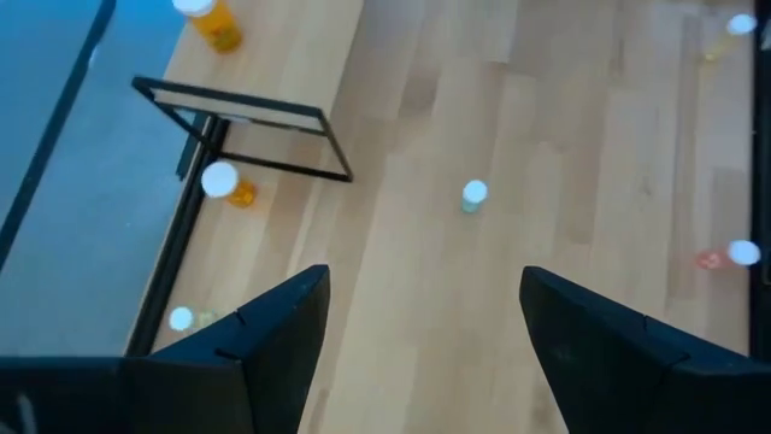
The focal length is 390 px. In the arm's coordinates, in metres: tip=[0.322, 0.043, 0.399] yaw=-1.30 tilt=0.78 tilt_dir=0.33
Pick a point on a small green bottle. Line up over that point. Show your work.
Small green bottle: at (474, 194)
Where the gripper would land: (420, 374)
Error right in the picture ≈ 0.069 m
Error up in the picture ≈ 0.192 m
Picture right, in the arm's axes = (cos(yaw), sin(yaw)) = (cos(-1.30), sin(-1.30)) = (0.267, -0.964)
Picture up, in the arm's axes = (-sin(yaw), cos(yaw)) = (0.964, 0.267)
Move = error right · picture right + error up · picture up = 0.069 · (0.267, -0.964) + 0.192 · (0.964, 0.267) = (0.204, -0.015) m
Target = tip + move = (0.322, 0.043) + (0.204, -0.015) = (0.526, 0.028) m
Length of the move = √(0.204² + (-0.015)²) = 0.205 m
Lined up before the move (within 0.02 m)? 0.205 ≥ 0.02, so no
